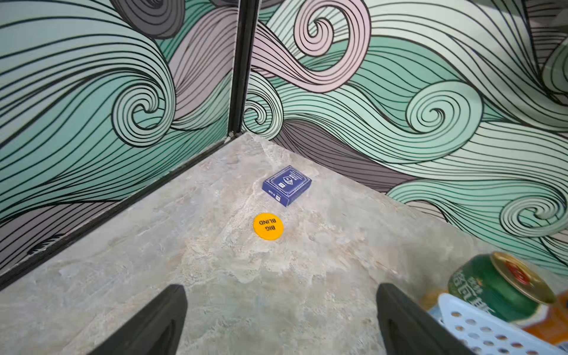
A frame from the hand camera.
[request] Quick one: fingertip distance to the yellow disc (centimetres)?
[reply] around 22.4 cm
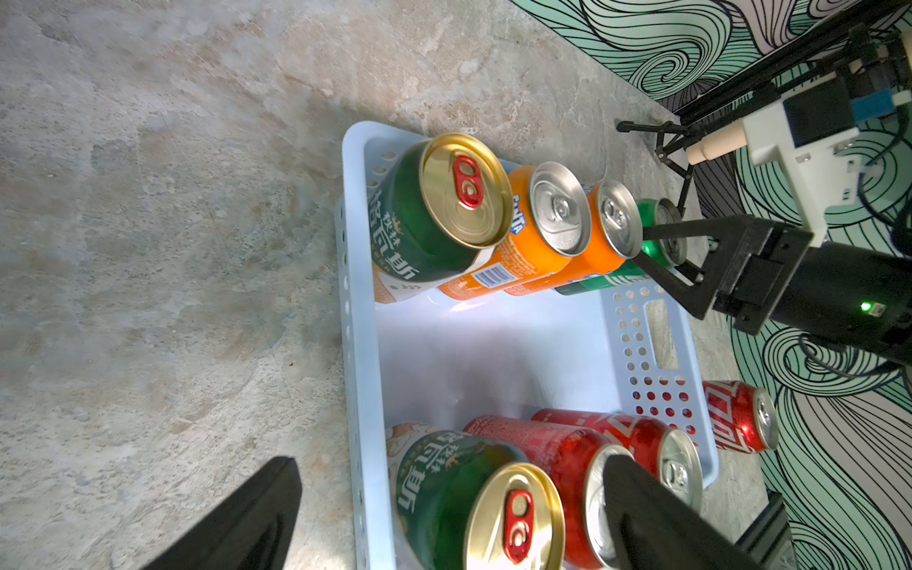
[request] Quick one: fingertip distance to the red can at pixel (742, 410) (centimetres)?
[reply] around 35.5 cm
